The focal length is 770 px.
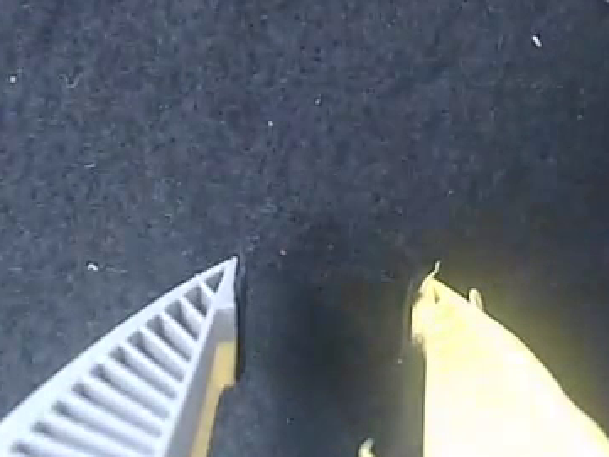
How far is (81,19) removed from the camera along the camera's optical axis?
0.147 m

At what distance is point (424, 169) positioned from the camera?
0.448 ft

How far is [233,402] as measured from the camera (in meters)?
0.142

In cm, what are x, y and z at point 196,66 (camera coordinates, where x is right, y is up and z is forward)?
(-2.0, 3.1, 14.3)

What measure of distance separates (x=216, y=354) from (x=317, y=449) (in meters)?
0.040

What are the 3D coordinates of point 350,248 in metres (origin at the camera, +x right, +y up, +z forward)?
(0.008, -0.004, 0.139)

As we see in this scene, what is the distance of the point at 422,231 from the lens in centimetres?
13.7

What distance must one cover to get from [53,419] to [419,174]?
0.073 meters

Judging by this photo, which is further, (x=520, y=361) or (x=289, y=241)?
(x=289, y=241)

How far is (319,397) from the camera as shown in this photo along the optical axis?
0.140 meters

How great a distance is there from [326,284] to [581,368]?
0.046m

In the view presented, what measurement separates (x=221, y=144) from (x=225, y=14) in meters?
0.025

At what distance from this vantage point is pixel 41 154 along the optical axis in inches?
5.83

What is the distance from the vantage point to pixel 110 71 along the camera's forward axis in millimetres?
146

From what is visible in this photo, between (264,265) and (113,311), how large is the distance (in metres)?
0.030

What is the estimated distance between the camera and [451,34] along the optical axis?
0.445 feet

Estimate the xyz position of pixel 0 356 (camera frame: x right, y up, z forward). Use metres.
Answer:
(-0.057, -0.024, 0.149)

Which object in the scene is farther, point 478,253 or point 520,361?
point 478,253

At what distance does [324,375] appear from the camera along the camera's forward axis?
5.49 inches

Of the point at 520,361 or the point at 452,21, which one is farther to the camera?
the point at 452,21

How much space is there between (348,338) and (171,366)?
0.043 meters
